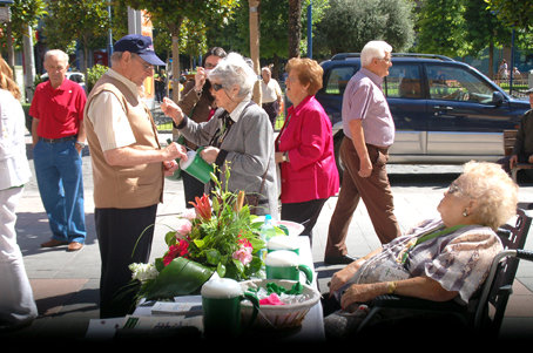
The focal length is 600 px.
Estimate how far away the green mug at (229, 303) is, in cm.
203.7
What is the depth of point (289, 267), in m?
2.492
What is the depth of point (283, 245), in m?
2.686
